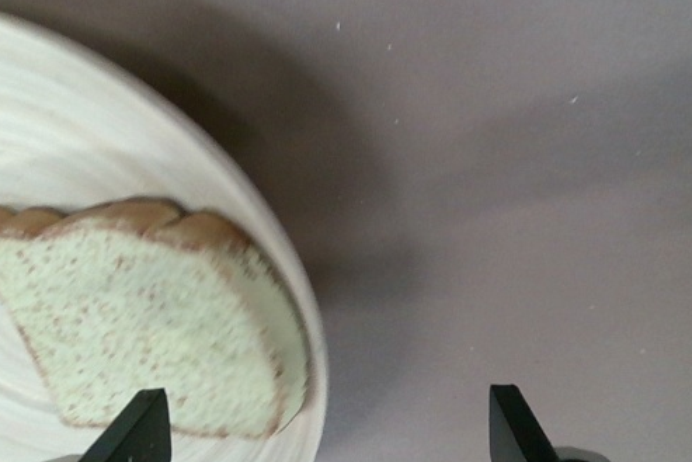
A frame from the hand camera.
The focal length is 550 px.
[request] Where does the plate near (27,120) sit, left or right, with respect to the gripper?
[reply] left
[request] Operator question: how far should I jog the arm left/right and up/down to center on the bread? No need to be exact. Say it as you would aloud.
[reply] left: seventy-eight millimetres, then up: eighteen millimetres
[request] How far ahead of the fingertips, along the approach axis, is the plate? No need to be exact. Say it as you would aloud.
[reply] fifty-nine millimetres
